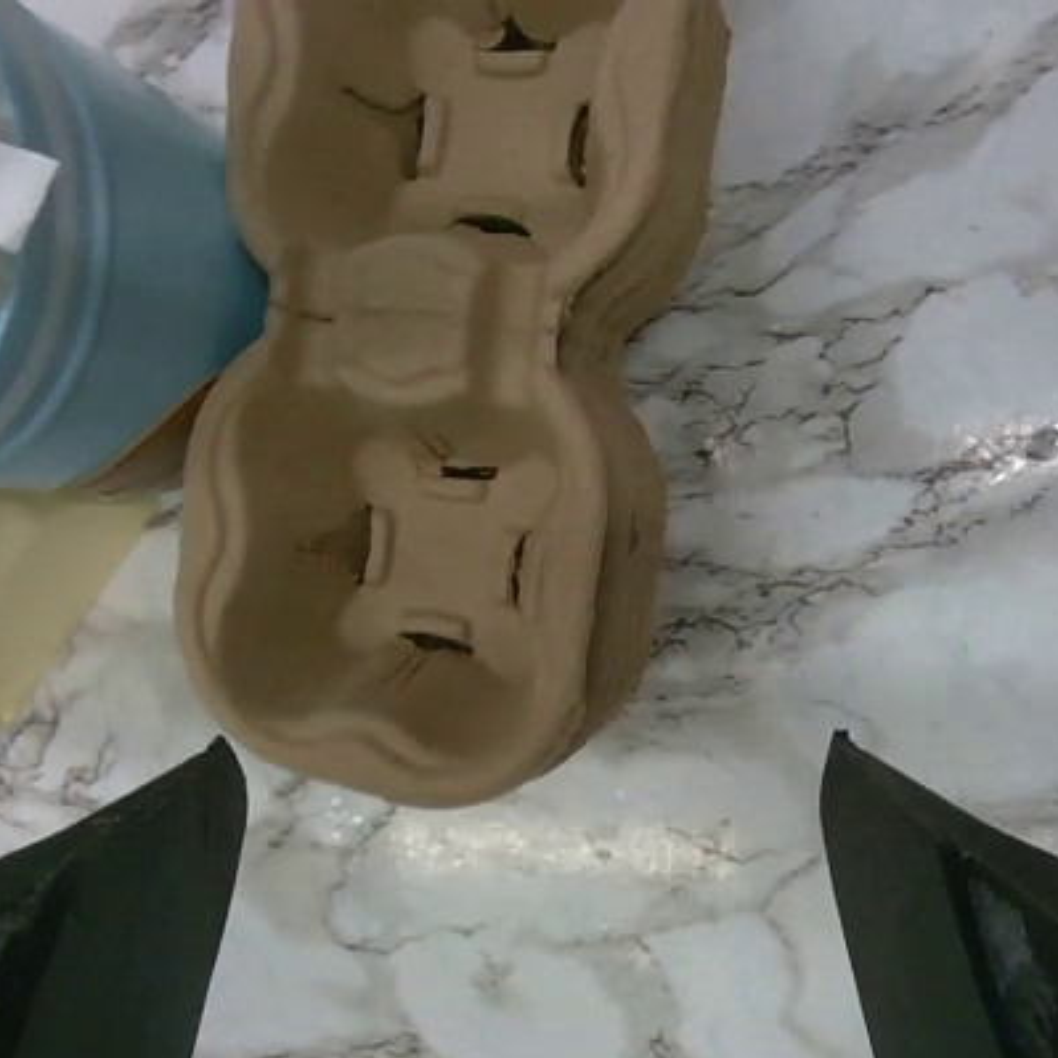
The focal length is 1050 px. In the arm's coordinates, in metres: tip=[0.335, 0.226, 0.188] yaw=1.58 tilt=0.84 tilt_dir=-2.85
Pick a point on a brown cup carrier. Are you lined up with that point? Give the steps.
Brown cup carrier: pixel (425, 502)
Spot straight below the gripper: (721, 667)
Offset right in the image: about -0.069 m
Offset up in the image: about 0.048 m
Image right, in the arm's axes = (cos(yaw), sin(yaw)) = (cos(1.58), sin(1.58)) = (-0.009, 1.000)
Image up, in the arm's axes = (-sin(yaw), cos(yaw)) = (-1.000, -0.009)
Move = offset right * image right + offset up * image up = -0.069 * (-0.009, 1.000) + 0.048 * (-1.000, -0.009) = (-0.047, -0.069) m
Target = tip + move = (0.335, 0.226) + (-0.047, -0.069) = (0.288, 0.157) m
Distance to move = sqrt((-0.047)^2 + (-0.069)^2) = 0.083 m
Lined up (within 0.02 m)? 0.083 >= 0.02, so no
